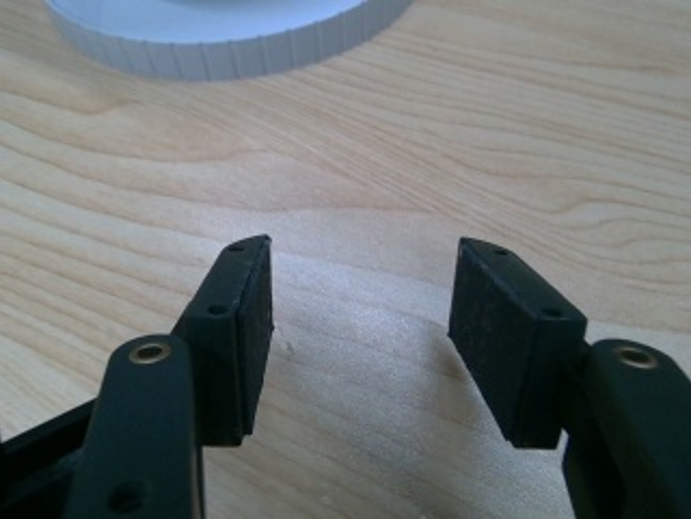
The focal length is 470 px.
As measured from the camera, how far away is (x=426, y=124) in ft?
0.509

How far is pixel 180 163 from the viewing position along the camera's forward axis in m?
0.147

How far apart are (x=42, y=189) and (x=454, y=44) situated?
152mm

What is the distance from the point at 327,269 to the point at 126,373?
7.1 cm

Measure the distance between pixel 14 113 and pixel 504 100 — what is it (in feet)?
0.562

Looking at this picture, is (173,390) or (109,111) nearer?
(173,390)

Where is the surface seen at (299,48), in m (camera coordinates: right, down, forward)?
(-0.017, -0.075, 0.165)

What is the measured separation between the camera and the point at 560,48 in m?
0.175

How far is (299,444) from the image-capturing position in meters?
0.104

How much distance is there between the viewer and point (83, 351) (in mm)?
115

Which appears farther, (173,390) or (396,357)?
(396,357)

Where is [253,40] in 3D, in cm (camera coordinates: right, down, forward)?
(-3.1, -7.5, 15.8)

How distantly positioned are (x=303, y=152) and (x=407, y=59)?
0.058 meters

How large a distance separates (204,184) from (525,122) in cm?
10.5

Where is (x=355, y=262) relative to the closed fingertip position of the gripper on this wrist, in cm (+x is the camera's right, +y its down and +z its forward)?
(-0.1, -0.6, 1.5)

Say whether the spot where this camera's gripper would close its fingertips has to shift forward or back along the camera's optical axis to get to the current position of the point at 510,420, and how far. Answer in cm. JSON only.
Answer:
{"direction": "back", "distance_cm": 3.5}

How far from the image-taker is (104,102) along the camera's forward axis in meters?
0.163

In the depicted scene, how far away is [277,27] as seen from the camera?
160mm

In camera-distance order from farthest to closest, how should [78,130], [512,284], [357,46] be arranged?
[357,46]
[78,130]
[512,284]

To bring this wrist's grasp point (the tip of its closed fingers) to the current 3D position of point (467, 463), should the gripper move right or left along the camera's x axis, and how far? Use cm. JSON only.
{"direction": "right", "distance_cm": 2.2}

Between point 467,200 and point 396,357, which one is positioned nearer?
point 396,357

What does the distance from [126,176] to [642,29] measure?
7.64 inches

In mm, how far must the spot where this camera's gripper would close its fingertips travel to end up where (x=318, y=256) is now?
21

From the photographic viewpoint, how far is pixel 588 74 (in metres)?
0.167

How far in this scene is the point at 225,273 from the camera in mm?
84

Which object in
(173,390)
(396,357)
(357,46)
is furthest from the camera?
(357,46)

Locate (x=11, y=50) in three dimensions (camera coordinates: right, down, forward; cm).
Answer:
(-13.3, -8.3, 17.9)
